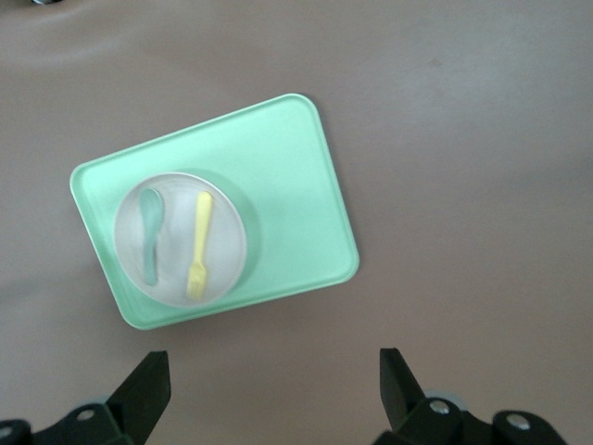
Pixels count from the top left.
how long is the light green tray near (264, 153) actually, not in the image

Looks like 37.9 cm.

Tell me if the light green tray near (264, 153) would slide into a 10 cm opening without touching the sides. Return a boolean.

false

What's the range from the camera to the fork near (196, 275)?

I'd say 53.1 cm.

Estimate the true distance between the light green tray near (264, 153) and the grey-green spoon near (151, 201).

Estimated: 17.9 cm.

